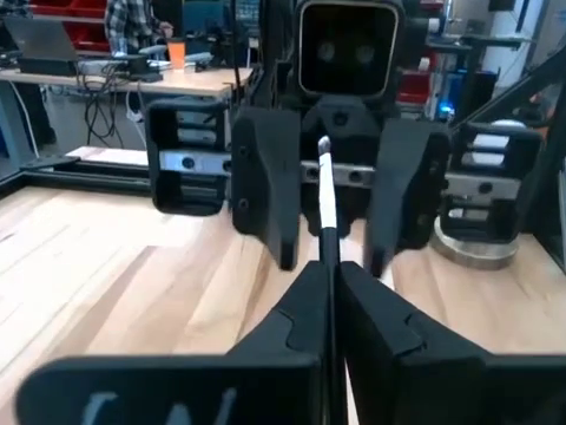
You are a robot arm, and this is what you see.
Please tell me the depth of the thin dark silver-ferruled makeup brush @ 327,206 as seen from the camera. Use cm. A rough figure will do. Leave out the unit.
12

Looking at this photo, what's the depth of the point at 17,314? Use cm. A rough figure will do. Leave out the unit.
34

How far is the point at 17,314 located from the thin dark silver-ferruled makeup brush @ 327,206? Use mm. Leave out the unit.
343

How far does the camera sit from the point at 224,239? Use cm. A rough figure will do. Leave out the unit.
46

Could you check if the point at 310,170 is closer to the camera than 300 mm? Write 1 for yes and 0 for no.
1

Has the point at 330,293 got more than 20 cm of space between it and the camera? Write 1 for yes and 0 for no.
0

